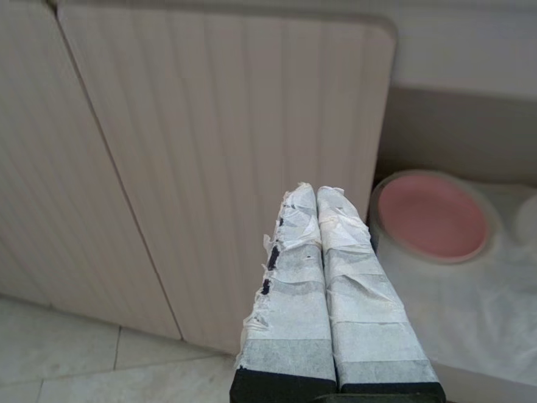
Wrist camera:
> Is the pink plate small enough across to fit a 3 inches opening? (Y/N)
N
